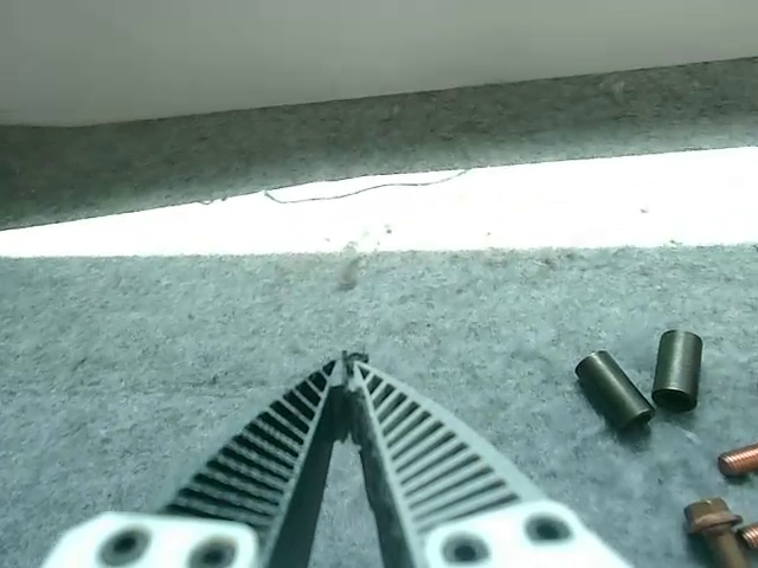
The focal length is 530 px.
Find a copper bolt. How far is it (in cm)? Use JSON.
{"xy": [738, 462], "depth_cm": 21.6}
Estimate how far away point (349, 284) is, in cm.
32.4
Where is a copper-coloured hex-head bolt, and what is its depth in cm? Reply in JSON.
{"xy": [708, 517], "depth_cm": 19.6}
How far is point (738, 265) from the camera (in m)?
0.289
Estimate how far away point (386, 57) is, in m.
0.453
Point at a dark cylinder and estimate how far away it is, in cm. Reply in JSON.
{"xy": [611, 393], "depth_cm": 23.5}
